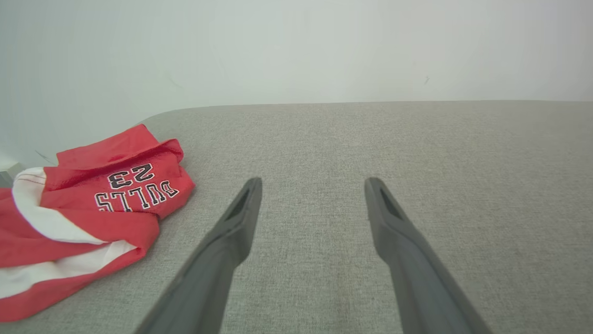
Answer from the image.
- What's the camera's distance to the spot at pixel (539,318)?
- The camera is 5.6 in from the spot at pixel (539,318).
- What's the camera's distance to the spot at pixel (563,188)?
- The camera is 8.5 in from the spot at pixel (563,188).
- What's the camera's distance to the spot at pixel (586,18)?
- The camera is 18.8 in from the spot at pixel (586,18).
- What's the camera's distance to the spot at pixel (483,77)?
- The camera is 22.0 in from the spot at pixel (483,77).
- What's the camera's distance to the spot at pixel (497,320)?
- The camera is 5.7 in from the spot at pixel (497,320).
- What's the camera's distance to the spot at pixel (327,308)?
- The camera is 6.4 in from the spot at pixel (327,308).
